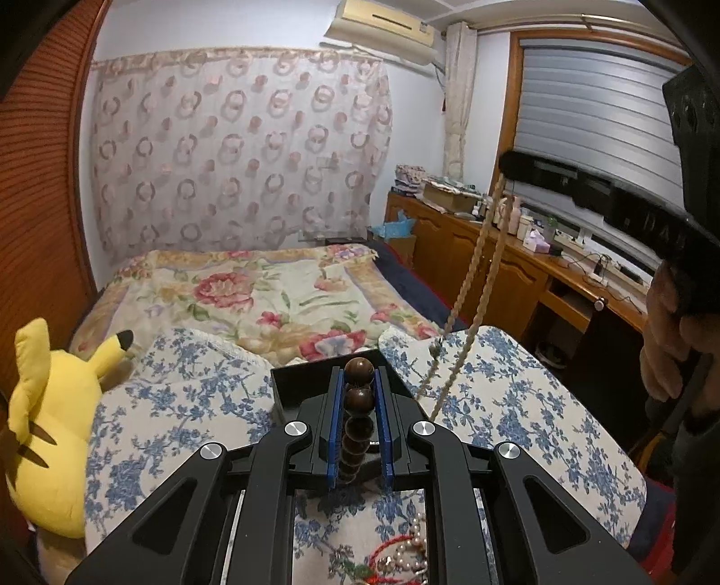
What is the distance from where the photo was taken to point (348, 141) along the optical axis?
1.85 metres

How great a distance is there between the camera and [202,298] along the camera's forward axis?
93.6 cm

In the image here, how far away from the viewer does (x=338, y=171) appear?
1.95 m

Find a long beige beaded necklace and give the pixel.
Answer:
(467, 279)

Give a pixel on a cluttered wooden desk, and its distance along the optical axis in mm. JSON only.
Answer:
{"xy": [518, 242], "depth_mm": 1409}

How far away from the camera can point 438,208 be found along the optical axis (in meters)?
1.78

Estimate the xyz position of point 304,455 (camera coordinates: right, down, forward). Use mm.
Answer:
(-15, 41, 68)

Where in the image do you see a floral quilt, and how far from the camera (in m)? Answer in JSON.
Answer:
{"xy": [270, 292], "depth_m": 1.053}

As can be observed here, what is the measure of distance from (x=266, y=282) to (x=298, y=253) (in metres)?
0.34

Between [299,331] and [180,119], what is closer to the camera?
[299,331]

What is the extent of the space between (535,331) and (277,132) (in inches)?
82.81

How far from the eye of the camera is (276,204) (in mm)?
1908

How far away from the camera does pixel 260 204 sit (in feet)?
6.07

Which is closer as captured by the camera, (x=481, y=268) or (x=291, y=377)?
(x=291, y=377)

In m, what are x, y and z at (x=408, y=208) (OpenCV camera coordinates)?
(0.381, -0.766, 2.047)

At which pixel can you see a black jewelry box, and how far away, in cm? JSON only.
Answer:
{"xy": [287, 387], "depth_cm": 28.6}

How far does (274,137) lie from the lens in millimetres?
1630

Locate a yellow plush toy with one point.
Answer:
[44,404]

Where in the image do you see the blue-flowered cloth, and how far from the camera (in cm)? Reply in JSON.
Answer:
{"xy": [518, 404], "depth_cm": 33.9}

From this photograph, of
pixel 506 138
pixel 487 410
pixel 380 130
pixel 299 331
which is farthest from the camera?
pixel 380 130

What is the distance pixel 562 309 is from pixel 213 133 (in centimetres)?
233.4

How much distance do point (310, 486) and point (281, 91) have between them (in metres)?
2.16

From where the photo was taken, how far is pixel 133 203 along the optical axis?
53.75 inches
